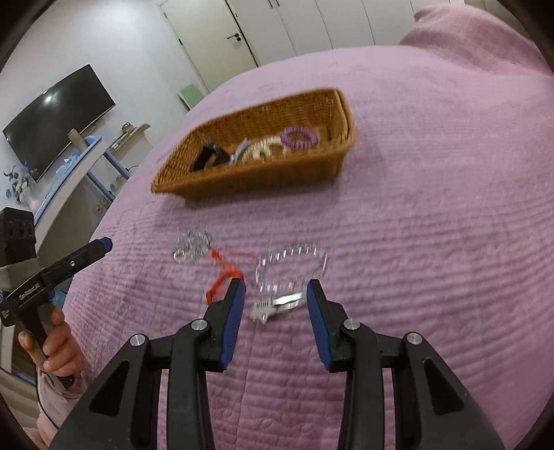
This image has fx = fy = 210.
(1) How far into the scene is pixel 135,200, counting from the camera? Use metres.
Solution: 0.422 m or so.
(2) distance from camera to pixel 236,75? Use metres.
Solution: Around 2.168 m.
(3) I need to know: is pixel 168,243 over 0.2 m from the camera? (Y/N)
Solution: Y
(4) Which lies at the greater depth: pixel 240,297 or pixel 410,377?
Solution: The farther one is pixel 240,297.
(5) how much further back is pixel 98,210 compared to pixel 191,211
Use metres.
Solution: Depth difference is 0.921 m.
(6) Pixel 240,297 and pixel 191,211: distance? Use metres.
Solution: About 0.228 m, straight-line.
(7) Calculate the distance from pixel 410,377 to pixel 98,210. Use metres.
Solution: Around 1.856 m, point to point.
